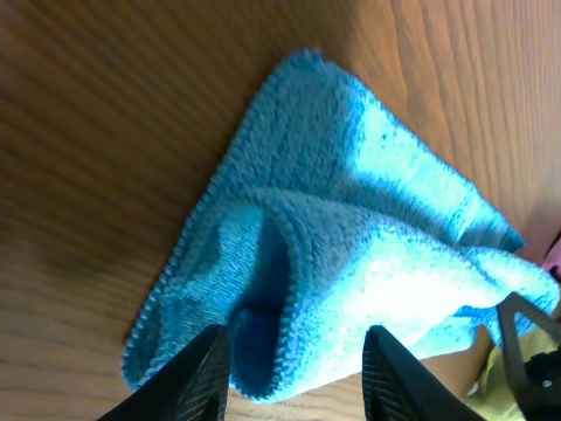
As far as I can tell, the point at x=84, y=131 is 8.8 cm from the camera.
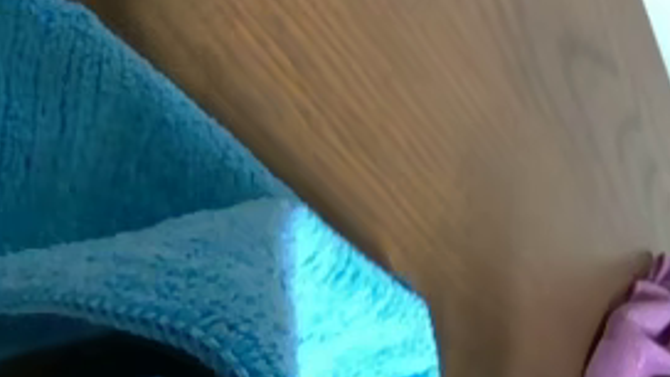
As far as I can tell, the point at x=491, y=129 is 43.6 cm from the camera.
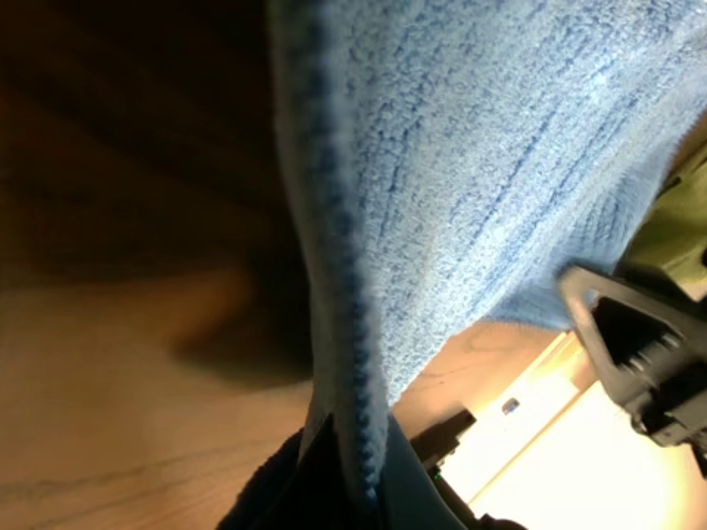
As far as I can tell, the point at x=398, y=28 is 7.6 cm from the camera.
